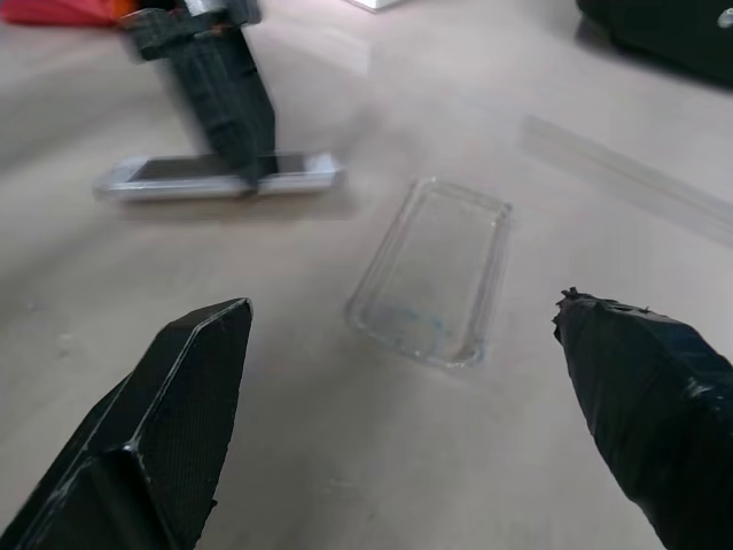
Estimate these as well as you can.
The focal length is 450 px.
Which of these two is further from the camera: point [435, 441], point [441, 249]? Point [441, 249].
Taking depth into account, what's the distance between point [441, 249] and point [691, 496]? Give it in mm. 190 mm.
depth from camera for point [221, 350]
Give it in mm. 83 mm.
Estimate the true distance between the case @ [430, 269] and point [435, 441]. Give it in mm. 92 mm.
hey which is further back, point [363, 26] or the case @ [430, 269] Point [363, 26].
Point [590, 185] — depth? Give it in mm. 294 mm.
